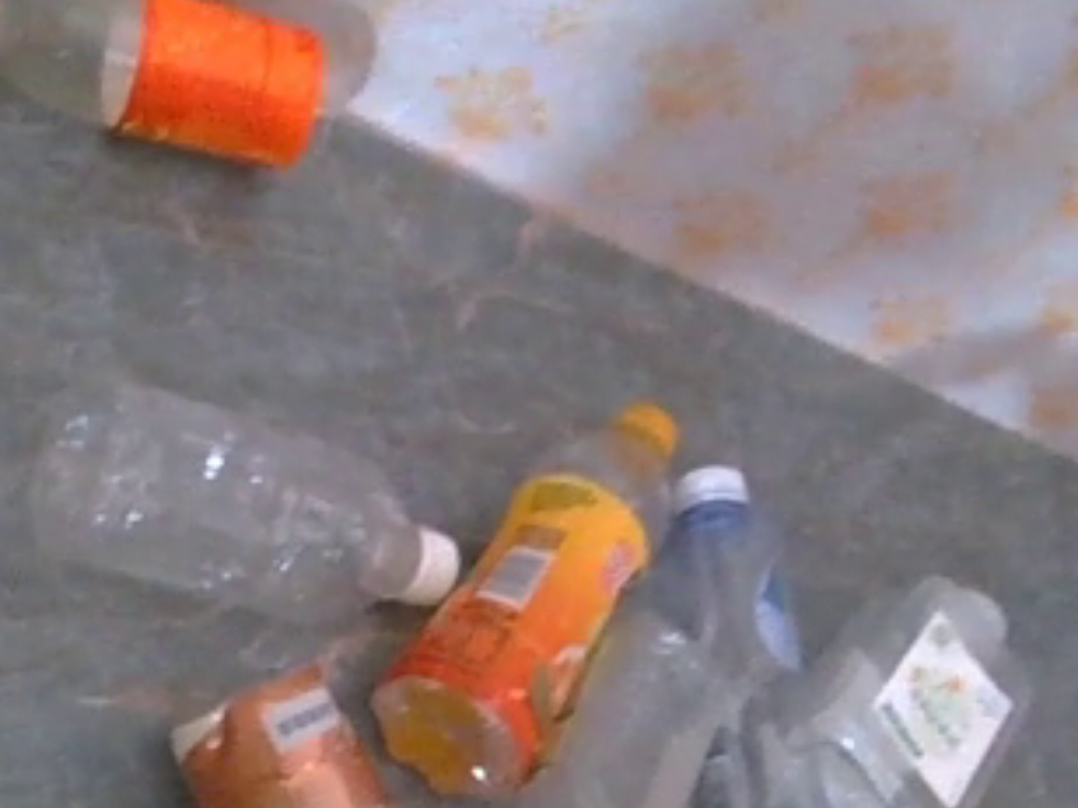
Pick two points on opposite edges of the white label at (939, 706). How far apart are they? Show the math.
Actual span ≈ 6.0 cm
Opposite edges: (904, 659), (982, 762)
Apparent span = sqrt((982 - 904)^2 + (762 - 659)^2) = 129 px
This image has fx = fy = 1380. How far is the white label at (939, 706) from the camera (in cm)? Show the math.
Depth = focal length * actual span / apparent span = 1380 * 6.0 / 129 = 64.2 cm
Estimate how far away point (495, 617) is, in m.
0.506
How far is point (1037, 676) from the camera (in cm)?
77.8
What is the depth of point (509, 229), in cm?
68.4
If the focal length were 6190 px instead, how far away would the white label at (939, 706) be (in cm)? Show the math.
Depth = focal length * actual span / apparent span = 6190 * 6.0 / 129 = 287.9 cm
